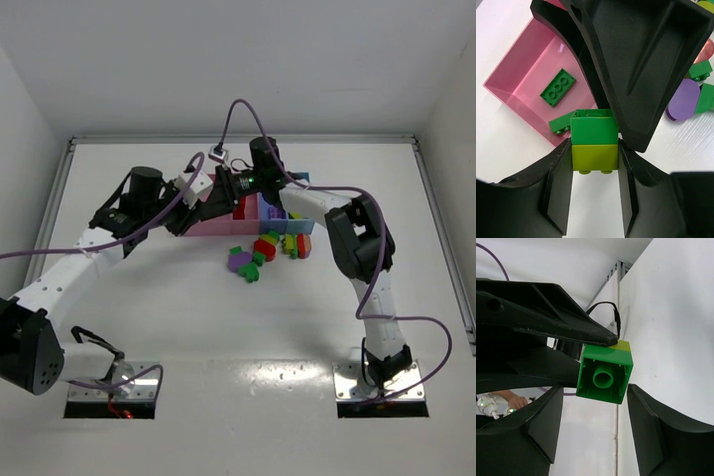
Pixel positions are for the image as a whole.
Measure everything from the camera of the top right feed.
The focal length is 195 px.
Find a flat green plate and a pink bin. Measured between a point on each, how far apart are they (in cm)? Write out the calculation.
Flat green plate: pixel (559, 88), depth ≈ 34.1 cm
Pink bin: pixel (509, 74), depth ≈ 32.9 cm
Gap across the image ≈ 8.4 cm
Depth gap = 34.1 − 32.9 = 1.2 cm
Straight-line distance = √(gap across the image² + depth gap²) = √(8.4² + 1.2²) = 8.5 cm
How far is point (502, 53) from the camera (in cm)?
38.1
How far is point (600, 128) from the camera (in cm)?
12.8
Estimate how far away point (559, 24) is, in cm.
14.8
